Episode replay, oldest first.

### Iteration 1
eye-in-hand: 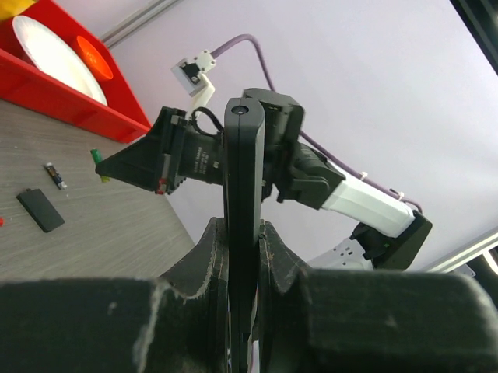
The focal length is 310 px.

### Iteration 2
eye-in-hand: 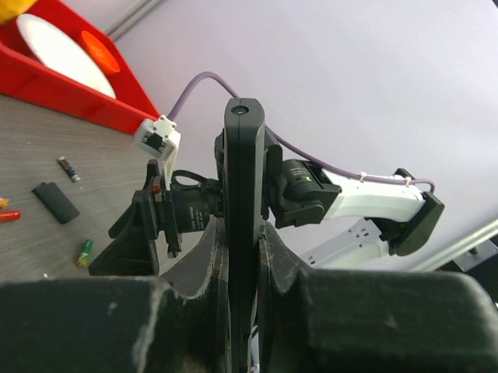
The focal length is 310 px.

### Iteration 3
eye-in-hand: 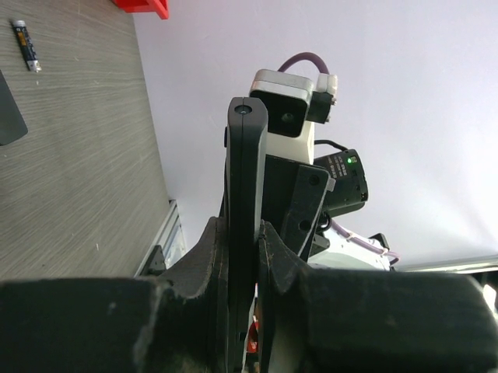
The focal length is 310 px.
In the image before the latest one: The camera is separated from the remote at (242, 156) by 91 mm.
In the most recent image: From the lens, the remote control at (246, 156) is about 93 mm away.
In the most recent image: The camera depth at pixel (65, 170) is 323 mm.
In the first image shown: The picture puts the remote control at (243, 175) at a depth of 95 mm.
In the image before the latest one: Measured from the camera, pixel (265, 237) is 113 mm away.
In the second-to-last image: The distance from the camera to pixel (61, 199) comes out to 404 mm.
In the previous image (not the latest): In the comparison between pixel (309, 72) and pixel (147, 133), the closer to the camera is pixel (147, 133).
